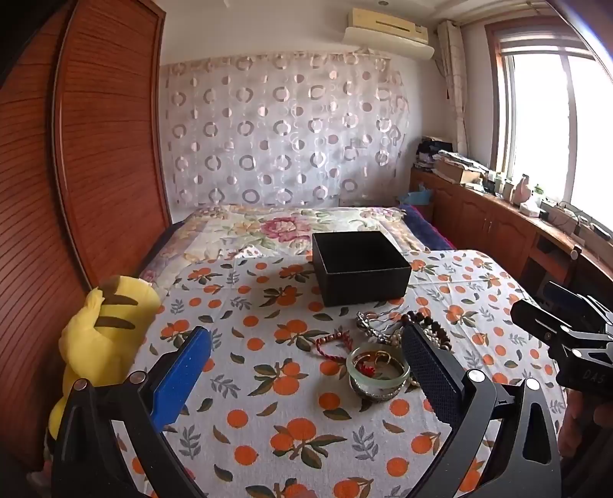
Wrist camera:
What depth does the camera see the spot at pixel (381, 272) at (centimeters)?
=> 30.6 centimeters
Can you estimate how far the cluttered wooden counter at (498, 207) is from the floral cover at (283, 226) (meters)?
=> 1.374 meters
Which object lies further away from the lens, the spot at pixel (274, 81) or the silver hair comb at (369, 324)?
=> The spot at pixel (274, 81)
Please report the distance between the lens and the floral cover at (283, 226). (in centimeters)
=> 125.7 centimeters
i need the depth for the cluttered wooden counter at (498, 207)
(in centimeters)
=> 111.5 centimeters
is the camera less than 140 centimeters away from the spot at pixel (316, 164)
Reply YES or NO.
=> NO
